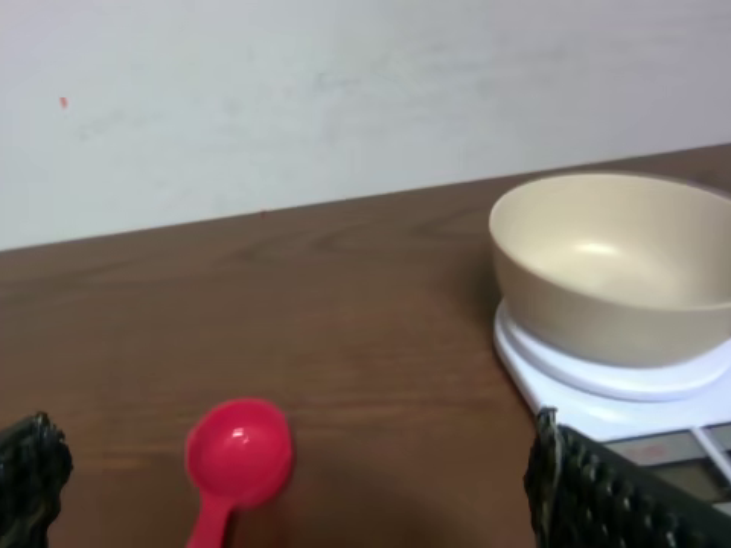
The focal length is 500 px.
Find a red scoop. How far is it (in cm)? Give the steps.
Position in the image: (238, 448)
Opposite edges: (189, 473), (288, 473)
Size in pixels = 288 - 189 = 99 px
Actual size ≈ 6.0 cm
Distance from the camera = focal length × actual size / size in pixels = 500 × 6.0 / 99 = 30.3 cm
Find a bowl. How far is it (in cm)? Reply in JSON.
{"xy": [640, 258], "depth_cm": 37.3}
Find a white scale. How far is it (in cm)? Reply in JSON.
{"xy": [698, 408], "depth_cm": 28.9}
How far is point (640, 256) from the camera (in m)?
0.37
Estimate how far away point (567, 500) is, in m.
0.08
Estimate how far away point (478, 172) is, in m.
0.62
